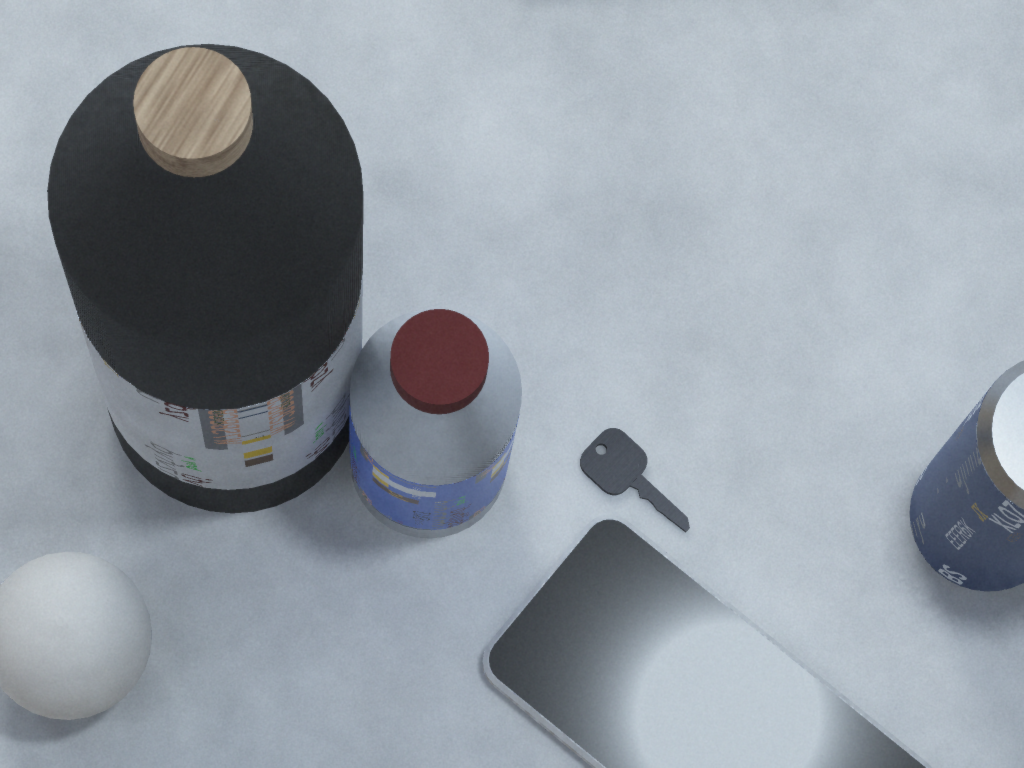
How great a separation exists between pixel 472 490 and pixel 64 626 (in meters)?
0.139

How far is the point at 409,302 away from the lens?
1.147m

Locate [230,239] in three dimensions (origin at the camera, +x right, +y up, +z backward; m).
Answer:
(-0.075, 0.039, -0.871)

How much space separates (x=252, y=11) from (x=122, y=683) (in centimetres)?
25.4

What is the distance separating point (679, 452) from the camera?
1139 mm

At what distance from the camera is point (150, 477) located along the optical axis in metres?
1.115

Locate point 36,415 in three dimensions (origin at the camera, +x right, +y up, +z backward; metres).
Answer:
(-0.165, -0.011, -1.131)

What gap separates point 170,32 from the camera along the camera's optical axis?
1.166m

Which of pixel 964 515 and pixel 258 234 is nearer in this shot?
pixel 258 234

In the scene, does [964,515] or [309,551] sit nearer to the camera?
[964,515]

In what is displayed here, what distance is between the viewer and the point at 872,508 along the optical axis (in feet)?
3.731

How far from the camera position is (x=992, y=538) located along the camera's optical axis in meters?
1.053

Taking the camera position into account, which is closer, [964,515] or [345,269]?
[345,269]

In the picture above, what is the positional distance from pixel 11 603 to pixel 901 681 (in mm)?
304

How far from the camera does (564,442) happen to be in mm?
1138

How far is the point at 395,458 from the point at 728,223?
0.634 ft

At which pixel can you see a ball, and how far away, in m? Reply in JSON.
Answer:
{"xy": [71, 635], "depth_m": 1.058}

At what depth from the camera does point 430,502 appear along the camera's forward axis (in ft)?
3.502
